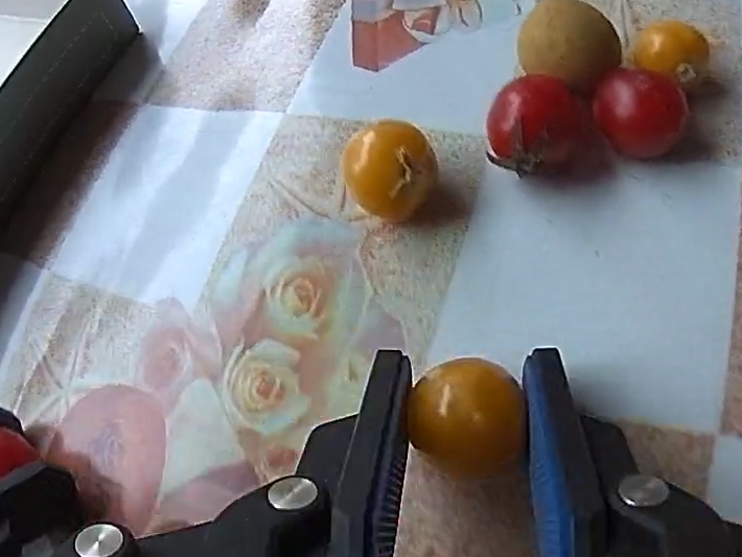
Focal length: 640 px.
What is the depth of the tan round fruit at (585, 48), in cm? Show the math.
True size ≈ 2.7 cm
Opposite edges: (521, 27), (622, 60)
Size in the image = √((622 - 521)² + (60 - 27)²) = 106 px
Depth = focal length · true size / size in the image = 640 · 2.7 / 106 = 16.3 cm
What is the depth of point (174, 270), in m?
0.162
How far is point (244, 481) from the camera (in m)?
0.129
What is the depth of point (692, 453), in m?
0.116
